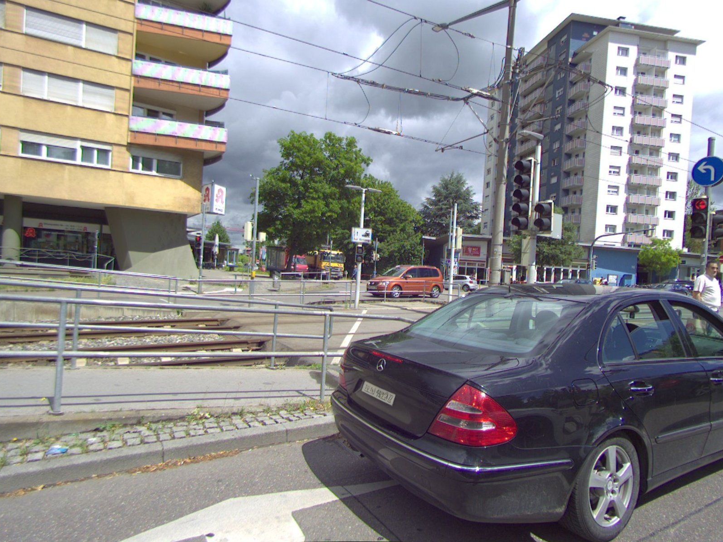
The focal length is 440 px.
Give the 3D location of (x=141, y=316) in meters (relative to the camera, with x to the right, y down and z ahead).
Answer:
(-5.52, 1.11, 11.09)

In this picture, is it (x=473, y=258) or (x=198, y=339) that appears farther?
(x=473, y=258)

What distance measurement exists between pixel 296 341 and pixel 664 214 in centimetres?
7560

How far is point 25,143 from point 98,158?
305cm

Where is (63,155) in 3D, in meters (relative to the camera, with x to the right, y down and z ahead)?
(-14.78, -5.53, 22.01)

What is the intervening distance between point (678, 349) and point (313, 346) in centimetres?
579

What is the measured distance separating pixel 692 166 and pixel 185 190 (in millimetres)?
22342

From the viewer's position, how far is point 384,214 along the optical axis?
210 ft

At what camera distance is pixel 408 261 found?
6077 centimetres

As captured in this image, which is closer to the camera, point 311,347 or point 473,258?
point 311,347

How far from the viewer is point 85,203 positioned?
2497 centimetres

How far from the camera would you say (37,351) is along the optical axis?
7128mm

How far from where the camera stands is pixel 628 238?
65.3m

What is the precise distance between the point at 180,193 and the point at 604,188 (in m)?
61.8

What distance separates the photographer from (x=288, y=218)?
3077cm

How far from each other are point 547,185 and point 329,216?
55.2 meters

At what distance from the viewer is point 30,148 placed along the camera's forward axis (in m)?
21.5

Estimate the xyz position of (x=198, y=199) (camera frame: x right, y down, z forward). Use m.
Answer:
(-9.05, -3.81, 24.66)

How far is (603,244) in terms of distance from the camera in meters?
61.2

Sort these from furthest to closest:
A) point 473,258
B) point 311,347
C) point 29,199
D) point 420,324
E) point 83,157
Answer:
1. point 473,258
2. point 29,199
3. point 83,157
4. point 311,347
5. point 420,324

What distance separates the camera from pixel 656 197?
66167 mm

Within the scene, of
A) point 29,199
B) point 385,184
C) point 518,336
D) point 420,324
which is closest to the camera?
point 420,324
